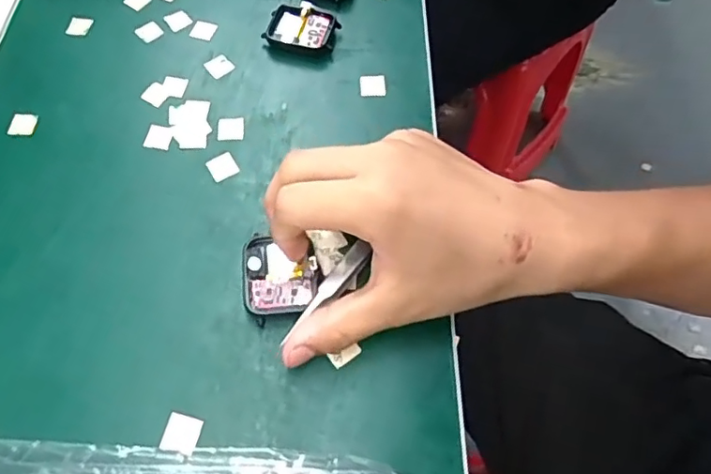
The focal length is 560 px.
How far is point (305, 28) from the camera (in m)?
0.38
